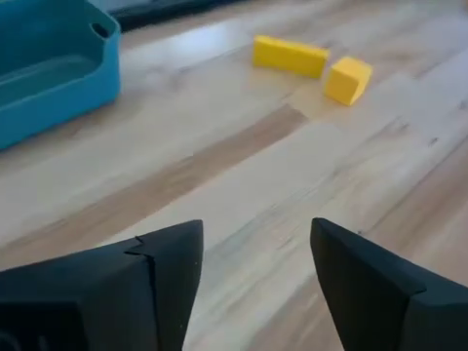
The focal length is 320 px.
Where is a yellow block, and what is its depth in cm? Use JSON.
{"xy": [292, 57], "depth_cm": 31.8}
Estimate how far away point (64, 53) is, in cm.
30.5
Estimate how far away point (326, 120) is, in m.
0.287
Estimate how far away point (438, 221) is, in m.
0.225
